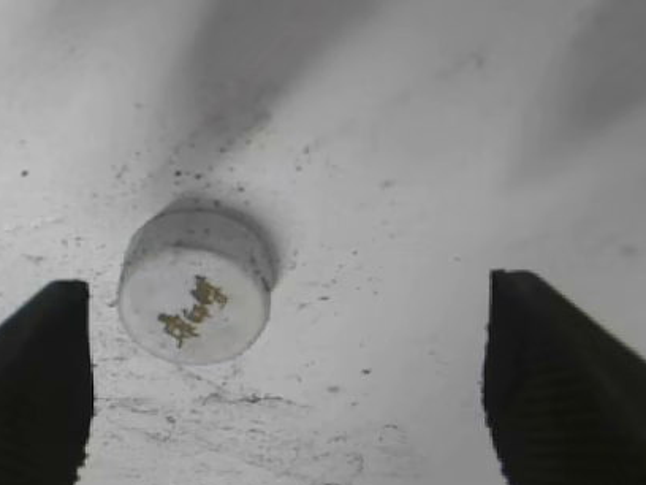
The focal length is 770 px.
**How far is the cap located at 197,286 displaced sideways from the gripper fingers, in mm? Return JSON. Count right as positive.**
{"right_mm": -17}

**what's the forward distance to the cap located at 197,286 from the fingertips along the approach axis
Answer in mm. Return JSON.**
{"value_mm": 20}

